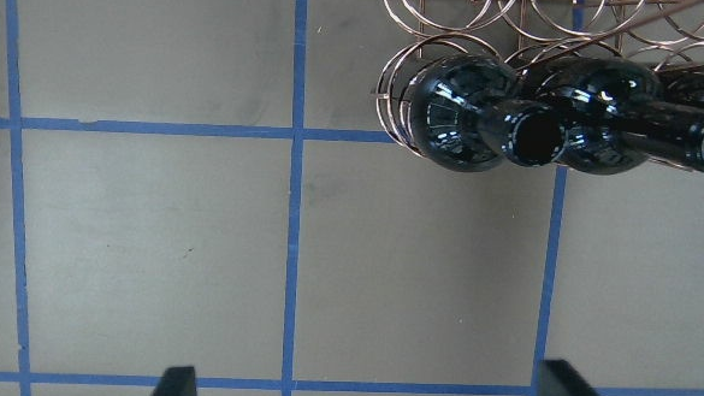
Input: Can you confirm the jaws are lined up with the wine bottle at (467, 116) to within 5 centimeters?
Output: No
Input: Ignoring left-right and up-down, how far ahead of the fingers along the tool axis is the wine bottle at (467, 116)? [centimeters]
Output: Approximately 15.3 centimeters
